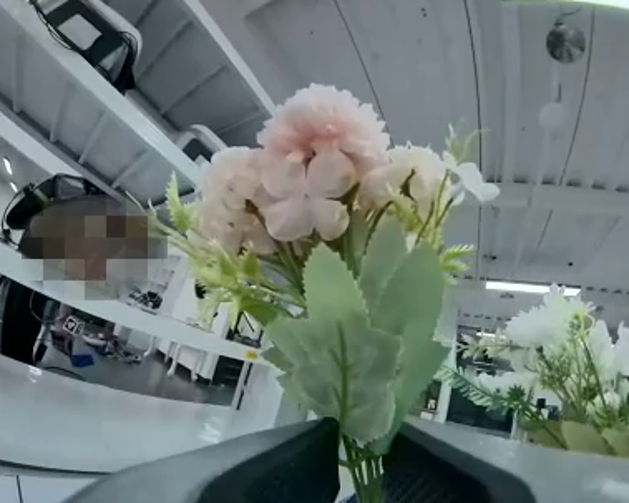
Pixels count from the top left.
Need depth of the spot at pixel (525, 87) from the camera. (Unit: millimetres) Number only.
1207
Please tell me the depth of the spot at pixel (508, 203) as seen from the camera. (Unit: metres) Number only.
1.821
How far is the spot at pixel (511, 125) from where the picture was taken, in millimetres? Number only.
1453
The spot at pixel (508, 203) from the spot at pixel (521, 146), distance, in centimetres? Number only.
50.5
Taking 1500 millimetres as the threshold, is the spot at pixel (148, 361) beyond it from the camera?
yes
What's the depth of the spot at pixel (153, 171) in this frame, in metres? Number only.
0.792
